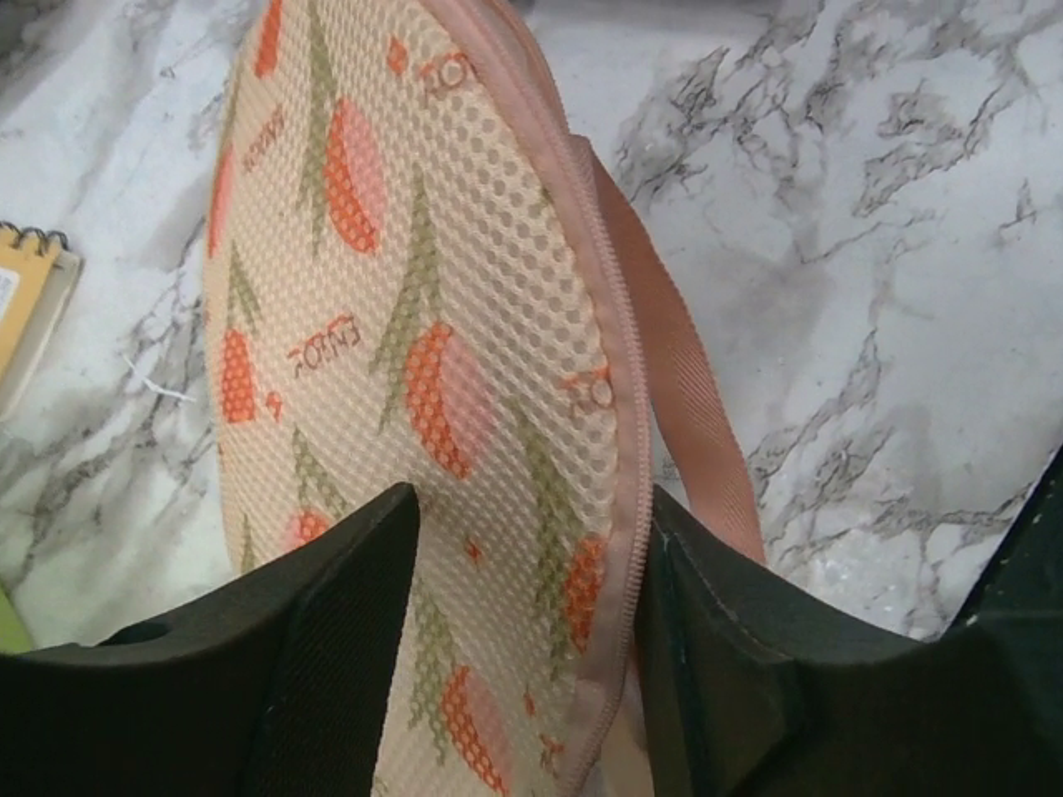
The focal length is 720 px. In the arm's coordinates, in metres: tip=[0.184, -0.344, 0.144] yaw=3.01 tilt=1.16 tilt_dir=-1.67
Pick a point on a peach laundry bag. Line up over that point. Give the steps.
Peach laundry bag: at (452, 336)
Spot straight below the gripper: (519, 497)
Error right in the image ≈ -0.008 m
Error up in the image ≈ 0.022 m
Image right, in the arm's axes = (cos(yaw), sin(yaw)) = (cos(3.01), sin(3.01)) = (-0.991, 0.131)
Image up, in the arm's axes = (-sin(yaw), cos(yaw)) = (-0.131, -0.991)
Move = error right × image right + error up × image up = -0.008 × (-0.991, 0.131) + 0.022 × (-0.131, -0.991) = (0.005, -0.023) m
Target = tip + move = (0.184, -0.344) + (0.005, -0.023) = (0.189, -0.367) m
Length of the move = √(0.005² + (-0.023)²) = 0.024 m
Already lined up (within 0.02 m)? 0.024 ≥ 0.02, so no
